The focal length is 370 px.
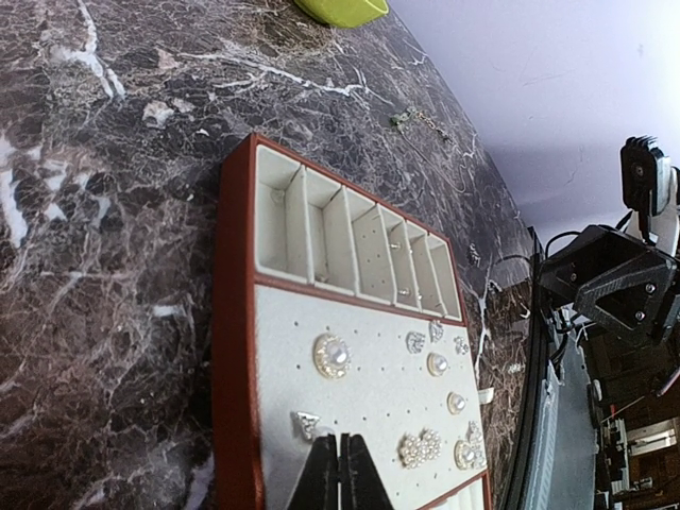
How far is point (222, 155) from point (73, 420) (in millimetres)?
119

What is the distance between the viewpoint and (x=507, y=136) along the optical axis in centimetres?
65.4

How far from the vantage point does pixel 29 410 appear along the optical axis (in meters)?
0.067

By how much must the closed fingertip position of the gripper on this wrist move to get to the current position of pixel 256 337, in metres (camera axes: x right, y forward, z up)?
(-0.025, 0.013, 0.030)

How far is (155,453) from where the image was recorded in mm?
88

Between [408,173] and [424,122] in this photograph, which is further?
[424,122]

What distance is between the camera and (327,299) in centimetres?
13.2

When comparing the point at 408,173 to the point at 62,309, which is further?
the point at 408,173

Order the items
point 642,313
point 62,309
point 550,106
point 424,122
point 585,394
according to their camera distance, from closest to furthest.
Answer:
point 62,309 → point 642,313 → point 424,122 → point 550,106 → point 585,394

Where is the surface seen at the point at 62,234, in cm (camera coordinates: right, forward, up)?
(-8.2, 9.0, 0.7)

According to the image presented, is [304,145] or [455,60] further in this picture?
[455,60]

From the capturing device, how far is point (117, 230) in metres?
0.105

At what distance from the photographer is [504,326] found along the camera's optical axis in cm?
33.7

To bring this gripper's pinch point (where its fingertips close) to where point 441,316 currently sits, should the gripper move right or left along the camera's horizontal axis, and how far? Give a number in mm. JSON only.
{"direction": "right", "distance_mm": 56}

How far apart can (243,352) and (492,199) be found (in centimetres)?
48.1

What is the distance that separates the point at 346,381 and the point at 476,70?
28.19 inches

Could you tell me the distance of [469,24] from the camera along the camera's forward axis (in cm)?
59.4

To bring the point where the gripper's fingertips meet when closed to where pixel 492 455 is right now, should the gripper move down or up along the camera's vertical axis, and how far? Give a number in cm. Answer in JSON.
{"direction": "down", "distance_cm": 9.7}

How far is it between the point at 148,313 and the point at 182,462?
1.88 inches

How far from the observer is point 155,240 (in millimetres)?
115

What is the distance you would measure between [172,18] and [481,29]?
66.1 cm

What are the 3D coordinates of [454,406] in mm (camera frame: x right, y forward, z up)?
(61, 165, -75)

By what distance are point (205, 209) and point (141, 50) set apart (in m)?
0.087

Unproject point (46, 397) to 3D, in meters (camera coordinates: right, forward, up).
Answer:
(-0.076, 0.072, -0.038)

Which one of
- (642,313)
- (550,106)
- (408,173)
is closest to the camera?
(642,313)

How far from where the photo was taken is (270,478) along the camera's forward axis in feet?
0.291

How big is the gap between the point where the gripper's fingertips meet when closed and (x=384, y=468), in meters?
0.040
